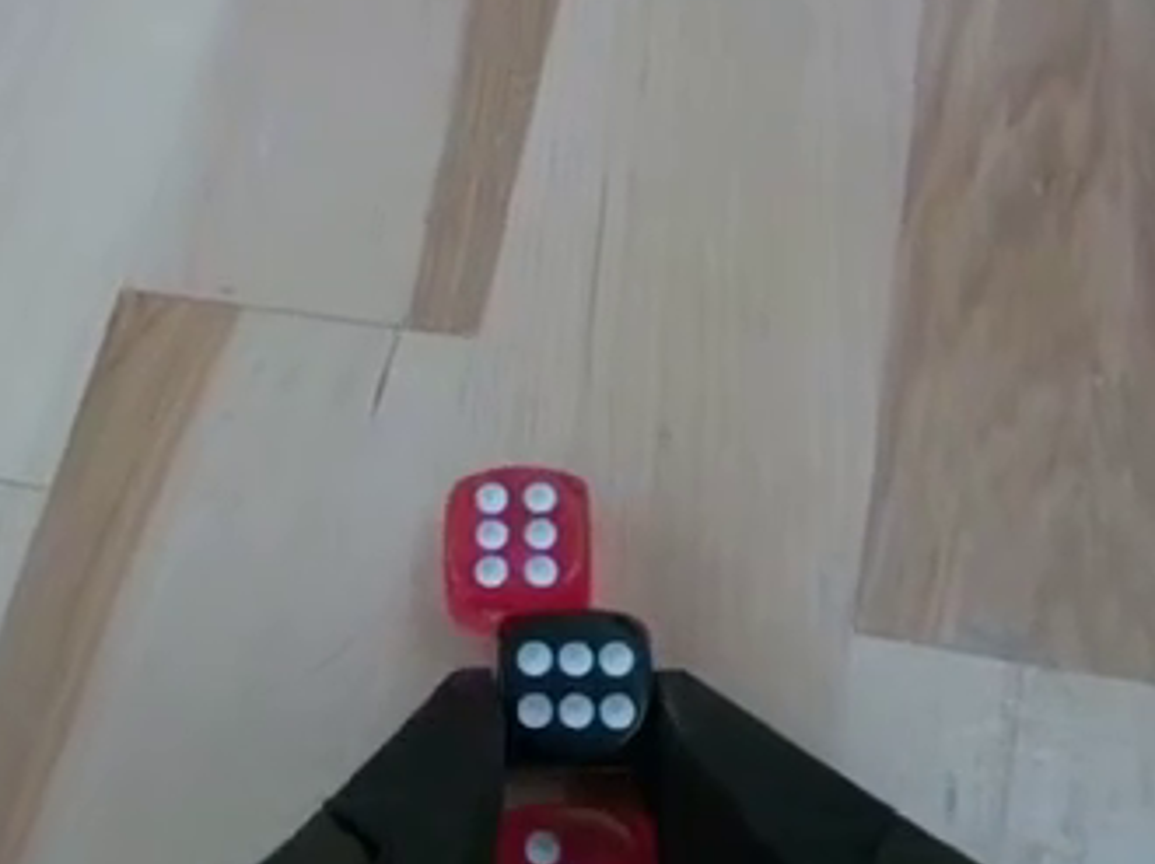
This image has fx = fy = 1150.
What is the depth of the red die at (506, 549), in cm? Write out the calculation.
Real span ≈ 1.4 cm
Edge pixels: (446, 549), (589, 549)
Span in pixels = 589 − 446 = 143 px
Depth = focal length × real span ÷ span in pixels = 1150 × 1.4 ÷ 143 = 11.3 cm
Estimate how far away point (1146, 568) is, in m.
0.11
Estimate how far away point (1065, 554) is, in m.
0.11
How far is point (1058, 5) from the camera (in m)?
0.13
